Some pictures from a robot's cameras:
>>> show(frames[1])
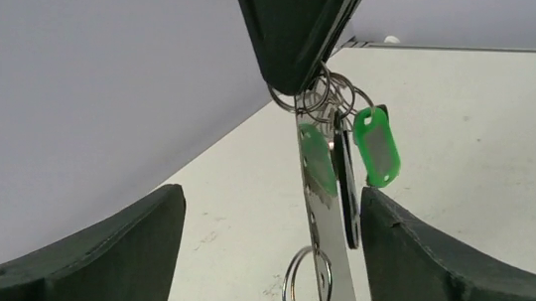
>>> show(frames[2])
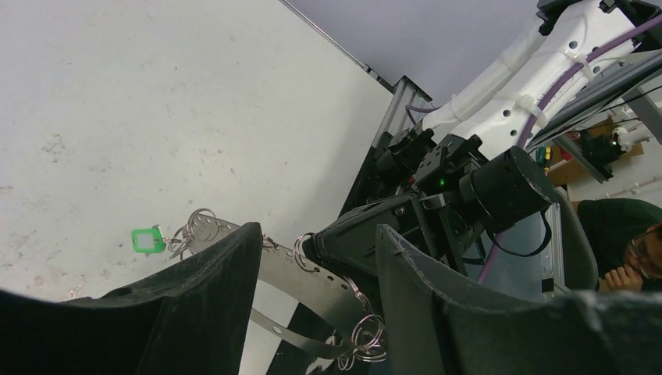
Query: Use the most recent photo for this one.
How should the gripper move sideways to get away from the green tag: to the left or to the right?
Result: Right
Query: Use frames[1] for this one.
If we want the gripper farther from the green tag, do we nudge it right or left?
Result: Left
